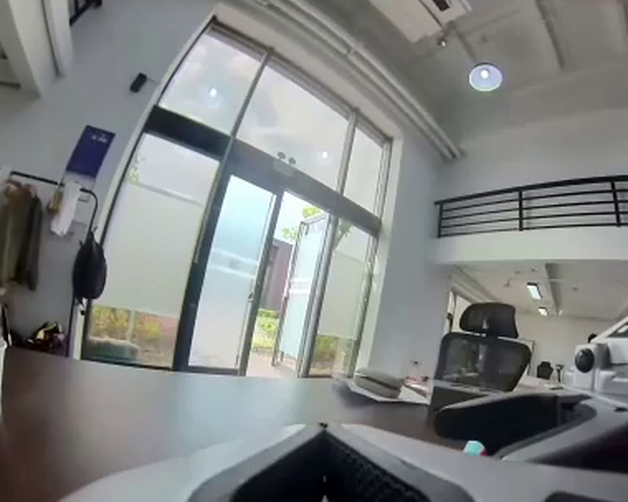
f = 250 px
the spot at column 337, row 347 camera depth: 346.9 cm
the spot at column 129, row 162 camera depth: 220.3 cm
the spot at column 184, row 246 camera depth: 248.4 cm
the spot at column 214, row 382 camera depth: 50.0 cm
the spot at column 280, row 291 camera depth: 347.9 cm
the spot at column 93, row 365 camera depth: 38.6 cm
